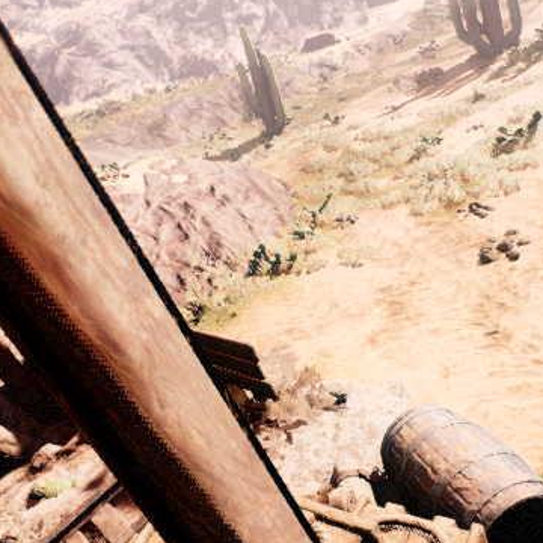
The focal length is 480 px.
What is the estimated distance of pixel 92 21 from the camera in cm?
5419

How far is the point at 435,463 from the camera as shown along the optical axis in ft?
8.82

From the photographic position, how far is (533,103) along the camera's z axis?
37.6ft

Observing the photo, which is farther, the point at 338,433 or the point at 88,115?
the point at 88,115

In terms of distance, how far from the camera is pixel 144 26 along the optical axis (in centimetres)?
5163

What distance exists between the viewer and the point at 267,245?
29.6 ft

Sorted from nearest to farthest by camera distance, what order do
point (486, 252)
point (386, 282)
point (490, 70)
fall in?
point (486, 252) < point (386, 282) < point (490, 70)

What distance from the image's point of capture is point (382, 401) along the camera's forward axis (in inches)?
166

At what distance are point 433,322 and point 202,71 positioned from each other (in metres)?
44.6

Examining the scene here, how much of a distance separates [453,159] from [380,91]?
1413cm

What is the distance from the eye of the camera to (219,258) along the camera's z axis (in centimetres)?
865

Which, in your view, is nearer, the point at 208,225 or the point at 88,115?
the point at 208,225

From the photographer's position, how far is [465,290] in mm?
5698

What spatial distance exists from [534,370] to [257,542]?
385 centimetres

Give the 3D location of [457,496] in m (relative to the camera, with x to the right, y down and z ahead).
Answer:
(1.02, 1.24, 2.47)

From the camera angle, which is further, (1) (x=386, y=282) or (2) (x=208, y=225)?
(2) (x=208, y=225)

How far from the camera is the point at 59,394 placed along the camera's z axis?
903 millimetres

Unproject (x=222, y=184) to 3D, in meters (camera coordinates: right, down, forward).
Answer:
(-1.02, -1.76, 10.62)

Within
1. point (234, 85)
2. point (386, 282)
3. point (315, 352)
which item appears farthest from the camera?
point (234, 85)

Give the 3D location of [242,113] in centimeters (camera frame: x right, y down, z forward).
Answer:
(-154, -836, 2770)

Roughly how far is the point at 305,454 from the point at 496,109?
11148mm

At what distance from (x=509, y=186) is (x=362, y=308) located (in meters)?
3.38

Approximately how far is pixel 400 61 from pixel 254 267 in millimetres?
24042
